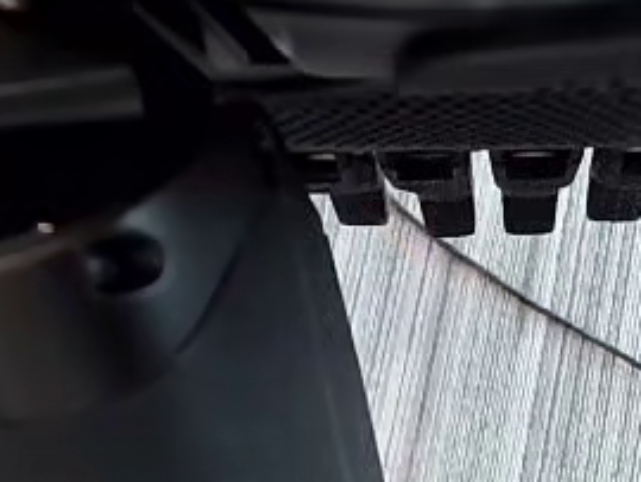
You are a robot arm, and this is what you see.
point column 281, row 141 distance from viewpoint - 7.1 centimeters
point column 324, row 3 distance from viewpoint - 5.3 centimeters
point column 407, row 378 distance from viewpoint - 62.2 centimeters
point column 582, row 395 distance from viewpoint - 55.0 centimeters
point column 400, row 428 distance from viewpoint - 60.8 centimeters
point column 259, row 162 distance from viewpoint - 6.2 centimeters
